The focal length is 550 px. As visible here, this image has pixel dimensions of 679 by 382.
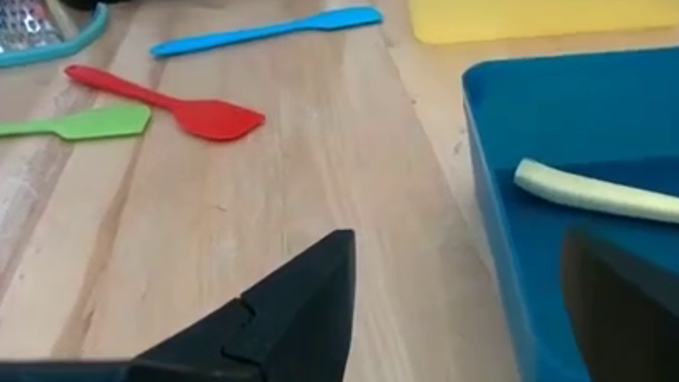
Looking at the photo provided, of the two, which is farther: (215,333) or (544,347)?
(544,347)

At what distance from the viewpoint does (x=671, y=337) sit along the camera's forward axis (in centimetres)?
6.6

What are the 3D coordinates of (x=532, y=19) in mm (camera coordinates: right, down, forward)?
(160, -142, 431)

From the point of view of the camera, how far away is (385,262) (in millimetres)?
274

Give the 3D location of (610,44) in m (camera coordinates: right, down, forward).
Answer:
(0.221, -0.119, 0.417)

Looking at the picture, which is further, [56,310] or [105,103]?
[105,103]

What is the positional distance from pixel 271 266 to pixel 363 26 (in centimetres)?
29.0

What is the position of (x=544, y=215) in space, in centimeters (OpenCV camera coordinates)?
(10.9, 1.3, 28.2)

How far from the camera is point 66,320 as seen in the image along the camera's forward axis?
277 mm

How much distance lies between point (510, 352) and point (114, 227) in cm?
22.5

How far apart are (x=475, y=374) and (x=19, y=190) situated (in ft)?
0.99

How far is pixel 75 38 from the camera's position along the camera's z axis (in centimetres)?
53.3

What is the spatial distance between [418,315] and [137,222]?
0.17 meters

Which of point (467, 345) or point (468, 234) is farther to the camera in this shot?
point (468, 234)

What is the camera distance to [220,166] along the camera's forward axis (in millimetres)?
356

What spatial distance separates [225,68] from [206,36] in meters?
0.06

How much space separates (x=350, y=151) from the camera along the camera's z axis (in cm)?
35.1

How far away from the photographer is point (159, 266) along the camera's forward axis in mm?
296

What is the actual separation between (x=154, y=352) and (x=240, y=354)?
11mm

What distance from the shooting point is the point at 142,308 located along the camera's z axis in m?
0.28

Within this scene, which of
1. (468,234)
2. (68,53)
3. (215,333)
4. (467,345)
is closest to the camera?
(215,333)

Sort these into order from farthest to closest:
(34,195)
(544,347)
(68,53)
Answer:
1. (68,53)
2. (34,195)
3. (544,347)

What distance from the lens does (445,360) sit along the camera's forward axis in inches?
9.00
